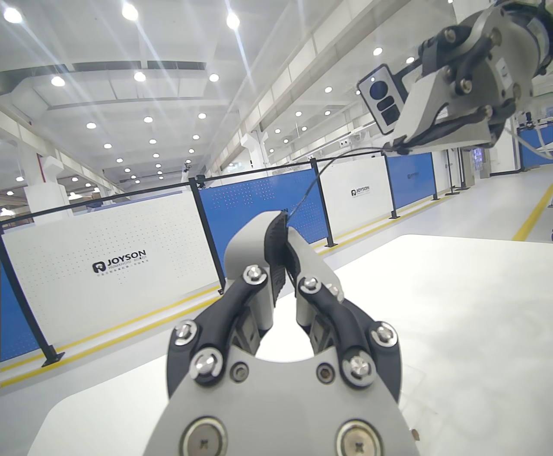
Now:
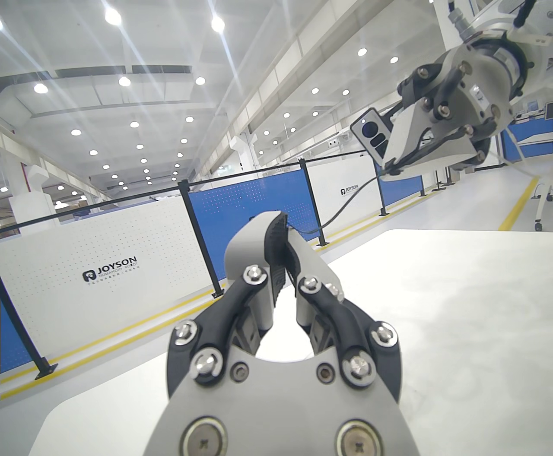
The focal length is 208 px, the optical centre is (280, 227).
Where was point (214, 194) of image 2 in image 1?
[224, 191]
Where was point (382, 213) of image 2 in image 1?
[393, 216]
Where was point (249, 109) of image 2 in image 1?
[262, 106]
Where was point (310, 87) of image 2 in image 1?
[323, 85]
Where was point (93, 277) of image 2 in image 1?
[103, 268]
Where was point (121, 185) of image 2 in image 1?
[133, 178]
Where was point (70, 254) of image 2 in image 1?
[81, 245]
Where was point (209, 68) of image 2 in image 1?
[223, 65]
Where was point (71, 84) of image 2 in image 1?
[88, 78]
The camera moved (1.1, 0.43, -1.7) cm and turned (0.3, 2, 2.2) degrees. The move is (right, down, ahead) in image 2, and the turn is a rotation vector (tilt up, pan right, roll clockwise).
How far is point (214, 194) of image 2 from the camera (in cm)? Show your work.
Same point in image 1: (224, 191)
Lens distortion: small
Without the rotation = (224, 191) rotated by (-0.3, -2, -2.2) degrees = (215, 194)
Shift in x = 215 − 214 = 1 px, too small to triangulate
Depth ≈ 208.7 cm
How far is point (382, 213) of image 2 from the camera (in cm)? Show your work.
Same point in image 1: (393, 216)
Lens distortion: small
Without the rotation = (393, 216) rotated by (-0.3, -2, -2.2) degrees = (383, 213)
Shift in x = 383 − 382 = 1 px, too small to triangulate
Depth ≈ 323.0 cm
